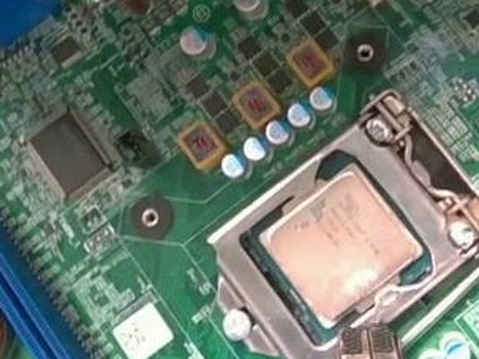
Operator: The cpu near (340, 244) width in centimetres? A rough figure will do. Tell me briefly.
Robot: 3 cm
Operator: How far from the camera would you say the cpu near (340, 244) is in centimetres? A rough figure will do. Tell me briefly.
Robot: 16 cm from the camera.
